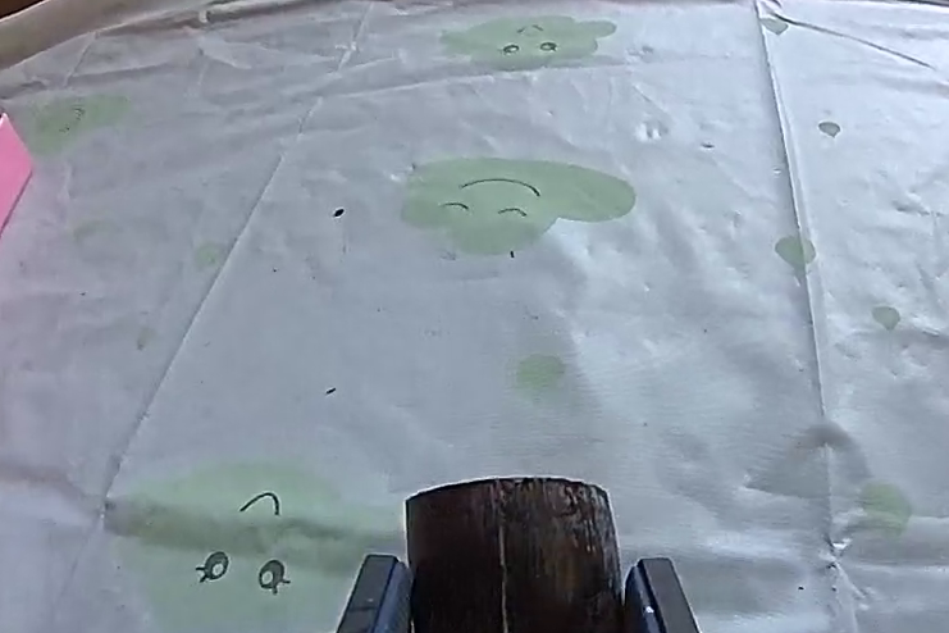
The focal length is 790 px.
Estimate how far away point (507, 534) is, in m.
0.118
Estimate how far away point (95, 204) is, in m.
0.265
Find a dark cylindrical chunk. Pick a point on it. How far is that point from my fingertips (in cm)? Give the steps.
Where the fingertips would meet: at (520, 589), depth ≈ 12.9 cm
Dark cylindrical chunk: at (516, 561), depth ≈ 11.7 cm
Forward = object depth - fingertip depth = 11.7 - 12.9 = -1.2 cm
Right of the fingertips ≈ -0.1 cm
Down from the fingertips ≈ -0.8 cm
Straight-line distance = √(forward² + right² + down²) = √((-1.2)² + (-0.1)² + (-0.8)²) = 1.4 cm
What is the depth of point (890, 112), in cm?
23.5
